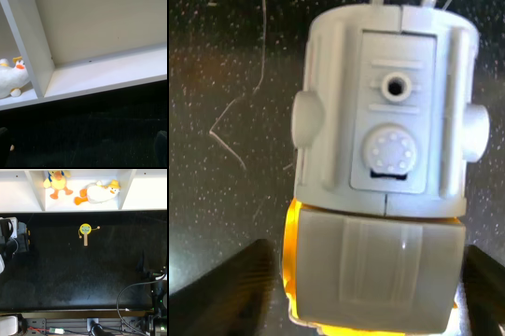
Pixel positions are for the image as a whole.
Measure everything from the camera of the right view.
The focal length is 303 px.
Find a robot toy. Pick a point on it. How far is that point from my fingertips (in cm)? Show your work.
Where the fingertips would meet: at (350, 280), depth ≈ 9.6 cm
Robot toy: at (385, 159), depth ≈ 6.9 cm
Ahead = object depth − fingertip depth = 6.9 − 9.6 = -2.7 cm
Right of the fingertips ≈ 0.8 cm
Down from the fingertips ≈ -3.8 cm
Distance = √(ahead² + right² + down²) = √((-2.7)² + 0.8² + (-3.8)²) = 4.7 cm
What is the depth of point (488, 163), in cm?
13.9
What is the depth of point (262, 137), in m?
0.140
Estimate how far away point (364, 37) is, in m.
0.072
